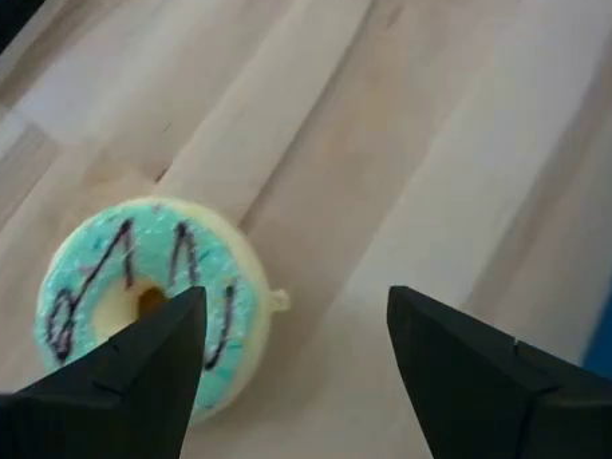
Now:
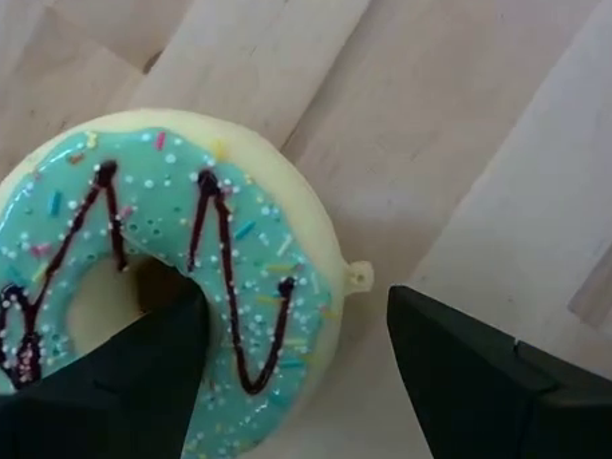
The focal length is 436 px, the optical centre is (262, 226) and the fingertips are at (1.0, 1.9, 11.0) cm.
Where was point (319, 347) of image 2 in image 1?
[253, 335]
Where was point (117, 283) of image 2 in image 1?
[125, 295]
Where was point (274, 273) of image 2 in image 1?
[221, 282]
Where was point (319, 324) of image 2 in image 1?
[251, 318]
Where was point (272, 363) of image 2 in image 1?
[221, 346]
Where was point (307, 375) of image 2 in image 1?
[244, 355]
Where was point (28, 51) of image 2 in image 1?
[89, 172]
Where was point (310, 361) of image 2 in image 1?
[246, 345]
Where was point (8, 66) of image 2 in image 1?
[78, 179]
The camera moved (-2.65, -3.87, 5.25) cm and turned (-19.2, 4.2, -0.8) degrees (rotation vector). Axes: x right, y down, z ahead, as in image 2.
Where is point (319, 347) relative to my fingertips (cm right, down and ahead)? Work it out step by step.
In image 1: (253, 335)
Lens distortion: small
Without the rotation = (253, 335) rotated by (19.2, -4.2, 0.8) degrees = (221, 186)
Disparity in y = 186 - 347 = -161 px
Pixels from centre = 186 - 226 = -40 px
Depth = (focal length × move down - pixels from centre × move ahead) / disparity = (436 × (-3.87) - (-40) × 5.25) / (-161) = (-1687.32 - (-210)) / (-161) = -1477.32 / (-161) = 9.2 cm
Right of the camera = (x - centre x) × depth / focal length = (319 - 262) × 9.2 / 436 = 1.2 cm
Down from the camera = (y - centre y) × depth / focal length = (347 - 226) × 9.2 / 436 = 2.6 cm
Offset = (right, down, depth) - fingertips = (1.2, 2.6, 9.2) - (1.0, 1.9, 11.0) = (0.2, 0.7, -1.8) cm
Is that point where the fingertips would close? yes
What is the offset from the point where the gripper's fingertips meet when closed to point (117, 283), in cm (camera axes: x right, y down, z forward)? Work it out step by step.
In image 1: (125, 295)
Lens distortion: small
Without the rotation = (125, 295) rotated by (19.2, -4.2, 0.8) degrees = (88, 145)
Disparity in y = 145 - 283 = -138 px
Pixels from centre = 145 - 226 = -81 px
Depth = (focal length × move down - pixels from centre × move ahead) / disparity = (436 × (-3.87) - (-81) × 5.25) / (-138) = (-1687.32 - (-425.25)) / (-138) = -1262.07 / (-138) = 9.1 cm
Right of the camera = (x - centre x) × depth / focal length = (117 - 262) × 9.1 / 436 = -3.0 cm
Down from the camera = (y - centre y) × depth / focal length = (283 - 226) × 9.1 / 436 = 1.2 cm
Offset = (right, down, depth) - fingertips = (-3.0, 1.2, 9.1) - (1.0, 1.9, 11.0) = (-4.0, -0.7, -1.9) cm
Is that point where the fingertips would close? maybe
